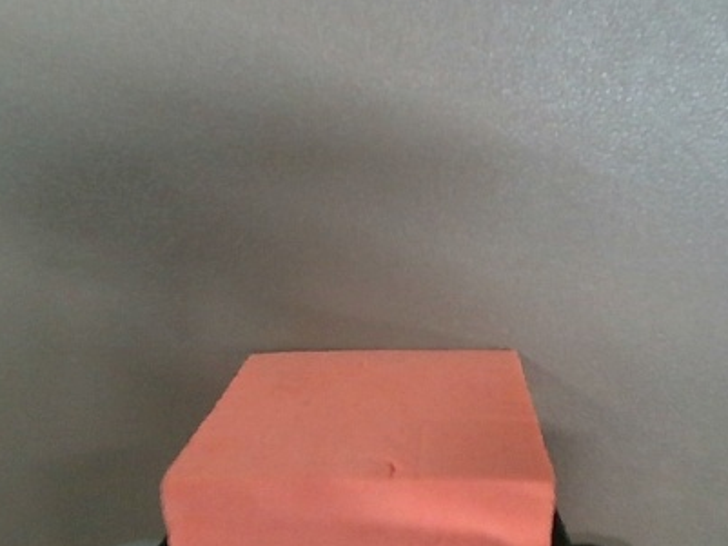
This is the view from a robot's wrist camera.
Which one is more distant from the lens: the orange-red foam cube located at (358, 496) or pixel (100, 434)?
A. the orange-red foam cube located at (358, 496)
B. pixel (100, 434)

B

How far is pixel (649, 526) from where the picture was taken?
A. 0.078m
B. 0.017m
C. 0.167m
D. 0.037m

C

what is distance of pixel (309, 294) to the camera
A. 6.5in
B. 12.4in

A

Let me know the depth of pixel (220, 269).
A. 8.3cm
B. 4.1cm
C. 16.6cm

C

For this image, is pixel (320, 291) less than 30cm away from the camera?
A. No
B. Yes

B

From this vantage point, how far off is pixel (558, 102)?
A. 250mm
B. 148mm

B

